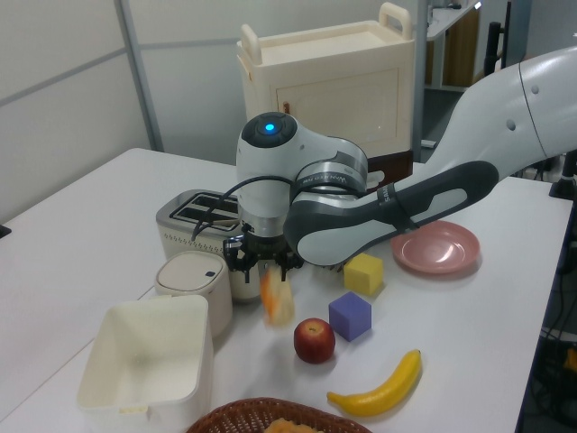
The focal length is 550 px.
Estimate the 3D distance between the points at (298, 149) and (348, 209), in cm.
10.6
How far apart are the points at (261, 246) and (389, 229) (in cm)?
25.1
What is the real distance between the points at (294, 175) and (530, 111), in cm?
29.2
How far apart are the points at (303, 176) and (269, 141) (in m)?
0.067
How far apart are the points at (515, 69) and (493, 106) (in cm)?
5.1
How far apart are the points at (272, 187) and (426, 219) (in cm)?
20.3
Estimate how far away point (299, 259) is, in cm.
91.3
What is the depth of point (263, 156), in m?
0.679
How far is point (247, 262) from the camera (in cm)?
90.6
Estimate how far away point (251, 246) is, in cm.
84.7
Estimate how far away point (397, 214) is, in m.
0.623
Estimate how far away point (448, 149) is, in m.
0.599
